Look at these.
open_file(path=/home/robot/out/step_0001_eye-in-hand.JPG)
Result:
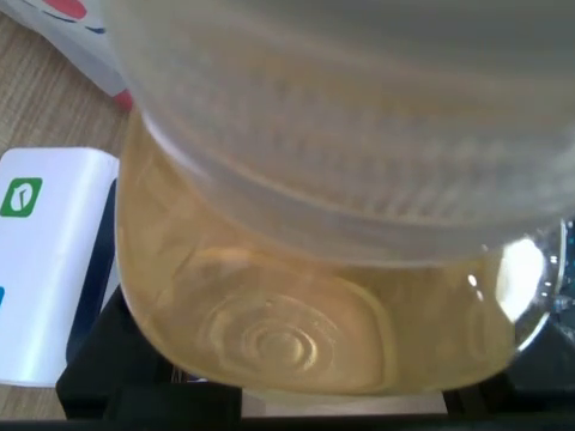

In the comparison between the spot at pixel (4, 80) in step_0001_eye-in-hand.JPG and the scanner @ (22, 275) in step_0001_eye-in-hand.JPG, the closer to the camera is the scanner @ (22, 275) in step_0001_eye-in-hand.JPG.
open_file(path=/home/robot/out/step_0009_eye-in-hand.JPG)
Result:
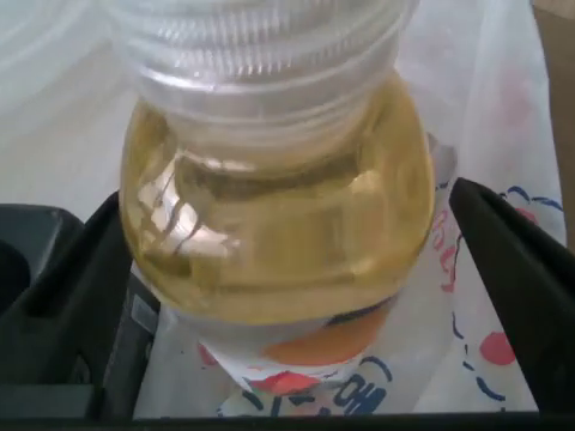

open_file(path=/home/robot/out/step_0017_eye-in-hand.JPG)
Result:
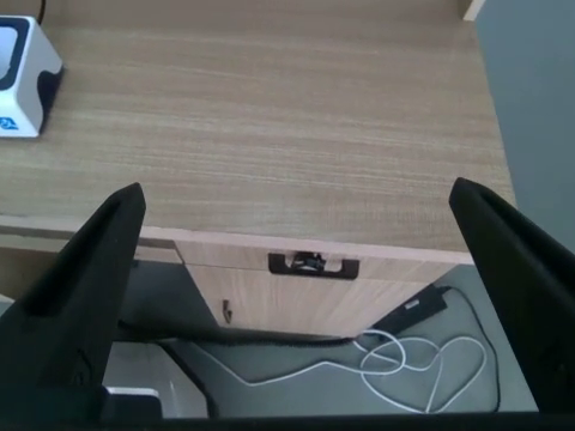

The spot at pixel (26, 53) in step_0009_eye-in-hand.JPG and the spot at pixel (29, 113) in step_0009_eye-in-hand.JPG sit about 94 mm from each other.
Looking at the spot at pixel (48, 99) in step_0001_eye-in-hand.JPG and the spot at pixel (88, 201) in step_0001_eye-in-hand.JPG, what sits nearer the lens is the spot at pixel (88, 201) in step_0001_eye-in-hand.JPG.
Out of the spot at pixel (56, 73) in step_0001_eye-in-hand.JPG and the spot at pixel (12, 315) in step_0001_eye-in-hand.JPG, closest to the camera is the spot at pixel (12, 315) in step_0001_eye-in-hand.JPG.
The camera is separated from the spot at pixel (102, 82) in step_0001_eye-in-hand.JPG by 202 mm.
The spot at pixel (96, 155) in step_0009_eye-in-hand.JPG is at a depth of 264 mm.
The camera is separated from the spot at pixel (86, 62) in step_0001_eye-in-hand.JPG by 179 mm.
